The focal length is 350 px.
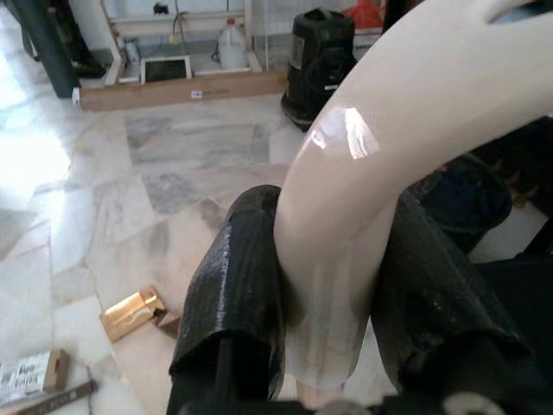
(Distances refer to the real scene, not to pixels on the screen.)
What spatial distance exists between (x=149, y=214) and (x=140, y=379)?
1.684 ft

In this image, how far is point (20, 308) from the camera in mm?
883

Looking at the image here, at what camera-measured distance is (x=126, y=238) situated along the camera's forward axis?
3.445 feet

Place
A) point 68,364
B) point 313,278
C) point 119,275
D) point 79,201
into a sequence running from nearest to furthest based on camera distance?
point 313,278 < point 68,364 < point 119,275 < point 79,201

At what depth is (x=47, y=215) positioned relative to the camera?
3.691 ft

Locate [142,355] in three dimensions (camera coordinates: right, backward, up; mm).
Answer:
(-304, -797, -348)

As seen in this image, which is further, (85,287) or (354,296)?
(85,287)

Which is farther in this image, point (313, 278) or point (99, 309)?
point (99, 309)

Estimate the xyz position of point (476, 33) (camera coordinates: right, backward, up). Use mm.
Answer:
(41, -70, 34)

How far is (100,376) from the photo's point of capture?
30.08 inches

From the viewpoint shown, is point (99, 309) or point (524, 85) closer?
point (524, 85)

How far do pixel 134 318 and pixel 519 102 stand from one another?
0.915 m

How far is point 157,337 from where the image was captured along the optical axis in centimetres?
82.8

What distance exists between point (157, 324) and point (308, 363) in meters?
0.826

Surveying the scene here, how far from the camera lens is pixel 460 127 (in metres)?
0.079

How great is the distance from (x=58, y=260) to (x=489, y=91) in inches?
45.10

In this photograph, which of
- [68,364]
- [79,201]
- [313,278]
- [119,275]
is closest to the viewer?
[313,278]

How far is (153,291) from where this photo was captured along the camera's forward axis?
0.900 m

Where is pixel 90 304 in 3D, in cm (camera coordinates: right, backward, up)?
(-47.1, -88.9, -25.8)

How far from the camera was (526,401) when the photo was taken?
0.098 m

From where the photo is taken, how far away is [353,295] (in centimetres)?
6.7

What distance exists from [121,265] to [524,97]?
1043mm

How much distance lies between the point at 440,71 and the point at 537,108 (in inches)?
0.81
